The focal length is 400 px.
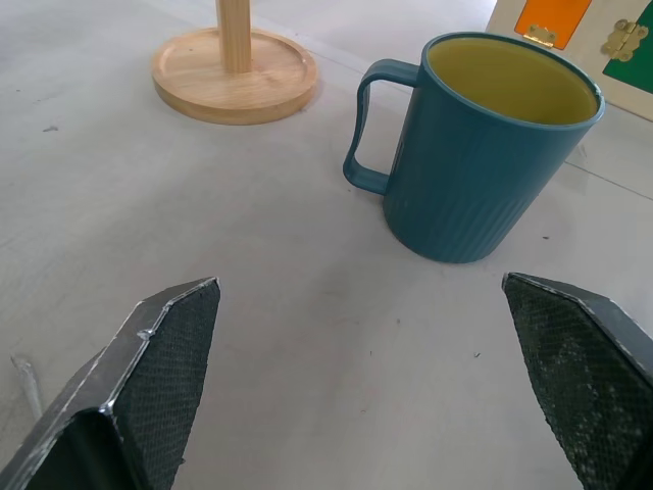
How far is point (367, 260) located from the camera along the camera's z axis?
0.677 feet

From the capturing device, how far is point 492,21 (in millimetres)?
370

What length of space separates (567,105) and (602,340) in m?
0.153

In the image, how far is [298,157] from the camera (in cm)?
25.3

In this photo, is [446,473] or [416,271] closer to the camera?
[446,473]

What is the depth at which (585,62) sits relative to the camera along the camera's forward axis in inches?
13.33

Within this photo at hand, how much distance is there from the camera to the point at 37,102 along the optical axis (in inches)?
10.42

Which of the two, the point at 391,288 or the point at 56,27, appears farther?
the point at 56,27

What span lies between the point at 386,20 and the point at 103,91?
281 millimetres

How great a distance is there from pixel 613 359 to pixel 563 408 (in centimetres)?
1.8

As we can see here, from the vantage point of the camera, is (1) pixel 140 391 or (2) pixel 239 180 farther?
(2) pixel 239 180

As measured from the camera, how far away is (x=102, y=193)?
221mm

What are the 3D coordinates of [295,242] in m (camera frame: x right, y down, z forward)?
(-0.013, -0.001, 0.210)

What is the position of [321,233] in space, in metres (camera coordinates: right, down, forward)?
(0.000, -0.006, 0.215)

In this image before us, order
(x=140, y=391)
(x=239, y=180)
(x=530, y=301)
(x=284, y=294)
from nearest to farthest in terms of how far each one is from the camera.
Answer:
(x=140, y=391), (x=530, y=301), (x=284, y=294), (x=239, y=180)

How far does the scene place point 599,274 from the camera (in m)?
0.215

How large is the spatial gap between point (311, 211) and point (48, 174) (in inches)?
5.94

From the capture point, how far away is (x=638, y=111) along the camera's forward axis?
325 millimetres

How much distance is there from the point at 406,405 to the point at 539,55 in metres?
0.170

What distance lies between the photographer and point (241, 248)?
20.5 cm

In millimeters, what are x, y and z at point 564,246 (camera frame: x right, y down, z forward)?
(137, 1, 225)

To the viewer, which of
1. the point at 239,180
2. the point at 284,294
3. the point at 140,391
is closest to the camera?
the point at 140,391
